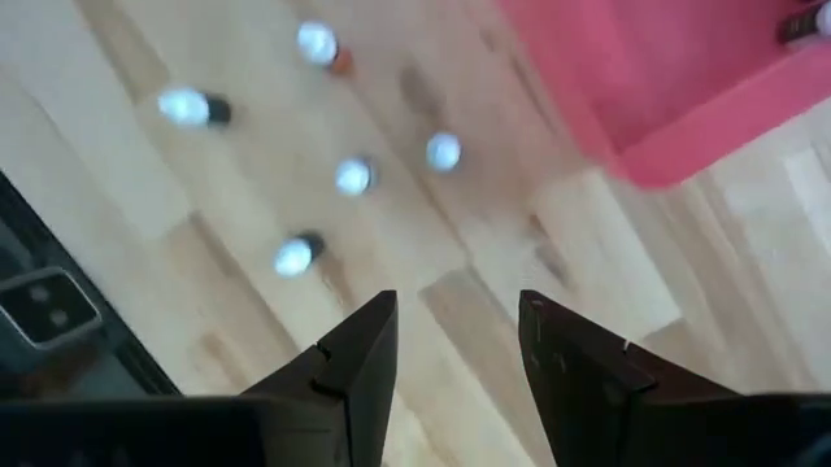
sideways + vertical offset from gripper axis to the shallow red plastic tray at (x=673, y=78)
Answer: 5.1 in to the right and 2.2 in up
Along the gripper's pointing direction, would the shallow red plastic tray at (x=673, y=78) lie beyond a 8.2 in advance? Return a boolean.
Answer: false
